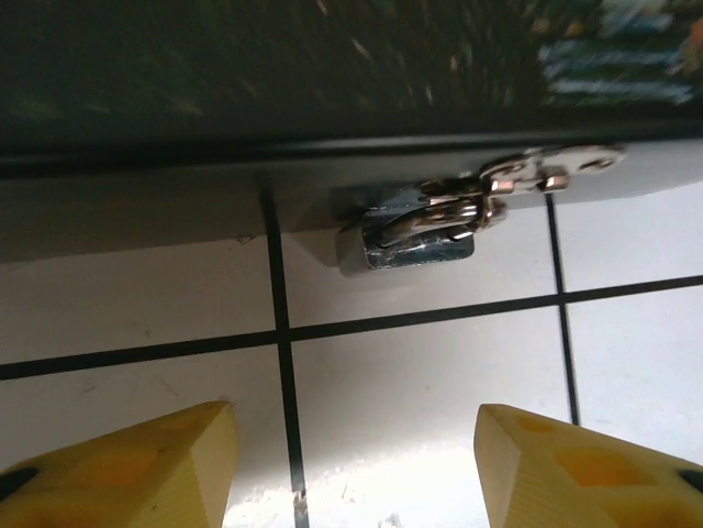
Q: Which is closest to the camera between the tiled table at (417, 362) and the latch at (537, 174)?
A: The nearer one is the latch.
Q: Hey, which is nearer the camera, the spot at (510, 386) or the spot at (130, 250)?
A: It's the spot at (130, 250).
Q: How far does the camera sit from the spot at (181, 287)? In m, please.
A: 0.121 m from the camera.
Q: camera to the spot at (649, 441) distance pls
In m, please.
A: Roughly 0.163 m.
